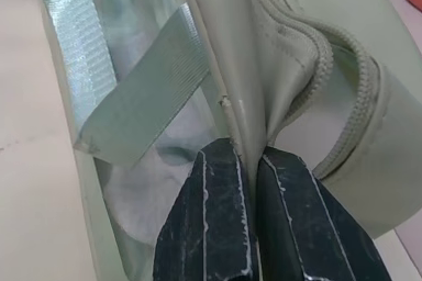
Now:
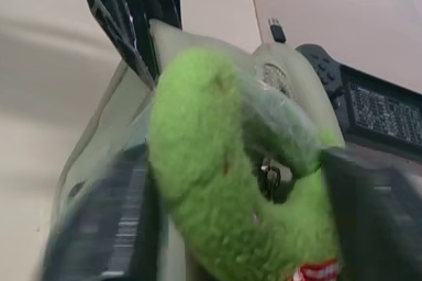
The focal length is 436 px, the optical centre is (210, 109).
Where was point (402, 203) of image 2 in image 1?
on the gripper
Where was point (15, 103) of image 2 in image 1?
out of view
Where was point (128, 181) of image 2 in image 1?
on the gripper
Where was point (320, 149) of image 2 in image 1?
on the gripper
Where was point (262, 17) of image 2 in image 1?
out of view
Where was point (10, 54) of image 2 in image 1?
out of view
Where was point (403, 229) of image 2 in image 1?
on the gripper
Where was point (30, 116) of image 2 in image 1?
out of view
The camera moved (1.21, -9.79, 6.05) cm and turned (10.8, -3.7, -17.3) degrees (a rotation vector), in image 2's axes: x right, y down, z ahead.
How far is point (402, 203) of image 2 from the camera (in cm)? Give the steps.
In image 1: it moves with the camera, so can't triangulate
Estimated depth ≈ 7.2 cm
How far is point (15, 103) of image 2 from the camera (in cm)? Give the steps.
In image 1: out of view, so can't triangulate
Estimated depth ≈ 28.0 cm
